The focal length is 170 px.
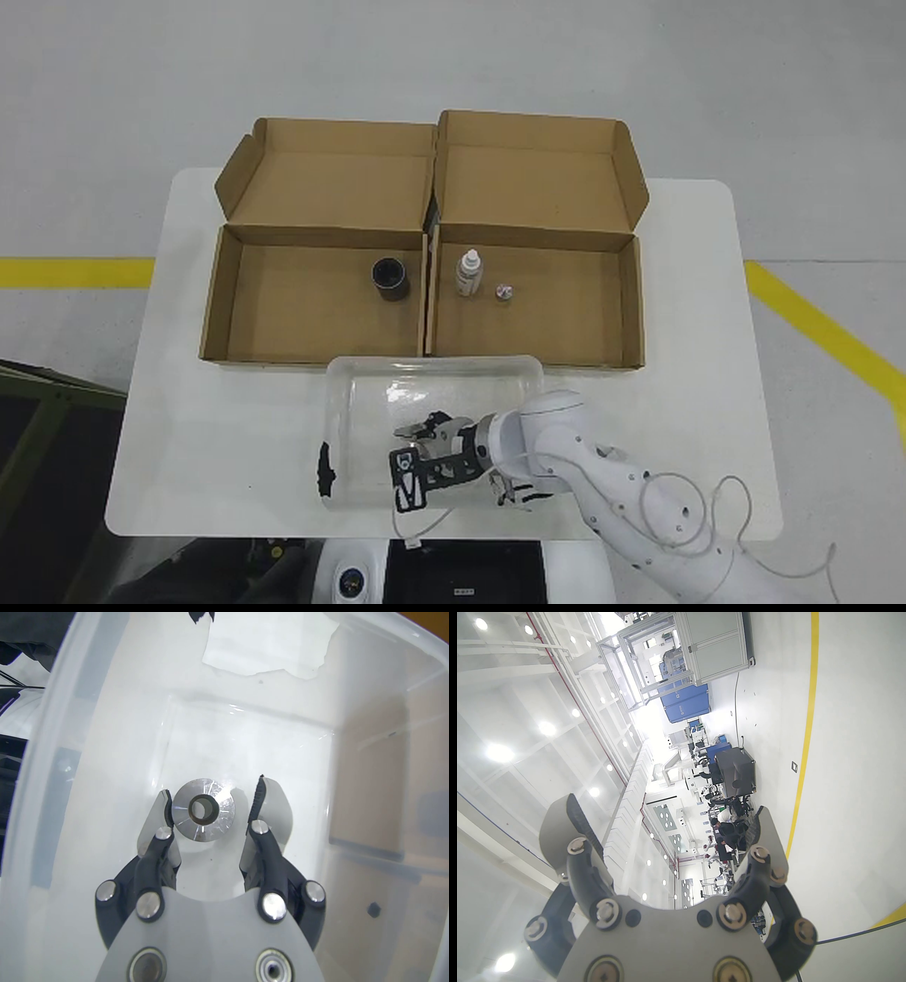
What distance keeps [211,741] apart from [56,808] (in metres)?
0.14

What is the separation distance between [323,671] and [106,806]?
19.3 centimetres

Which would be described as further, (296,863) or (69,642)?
(296,863)

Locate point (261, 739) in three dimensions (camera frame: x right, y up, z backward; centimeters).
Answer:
(4.0, 4.8, -16.0)

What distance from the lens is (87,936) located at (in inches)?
5.10

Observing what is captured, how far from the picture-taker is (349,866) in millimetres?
129

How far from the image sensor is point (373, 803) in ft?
0.39

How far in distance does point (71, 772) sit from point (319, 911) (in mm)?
192

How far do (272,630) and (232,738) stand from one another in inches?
5.49

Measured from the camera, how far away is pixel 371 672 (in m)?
0.10

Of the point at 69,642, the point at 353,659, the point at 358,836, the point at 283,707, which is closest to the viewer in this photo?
the point at 69,642

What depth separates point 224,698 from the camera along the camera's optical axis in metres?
0.15

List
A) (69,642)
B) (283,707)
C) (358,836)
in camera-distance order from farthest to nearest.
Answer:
(283,707) > (358,836) > (69,642)

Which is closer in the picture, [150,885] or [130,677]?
[150,885]

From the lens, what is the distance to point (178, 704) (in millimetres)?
155

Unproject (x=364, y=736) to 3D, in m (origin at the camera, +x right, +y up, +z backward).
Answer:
(0.126, 0.047, -0.136)

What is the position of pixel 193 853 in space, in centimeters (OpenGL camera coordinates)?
(-2.2, -5.5, -14.6)

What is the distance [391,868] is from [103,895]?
0.533 ft

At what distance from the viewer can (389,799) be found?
0.354 feet

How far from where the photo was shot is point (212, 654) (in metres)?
0.16

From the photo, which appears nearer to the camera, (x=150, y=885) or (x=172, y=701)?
(x=150, y=885)

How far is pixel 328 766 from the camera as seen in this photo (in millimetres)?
164
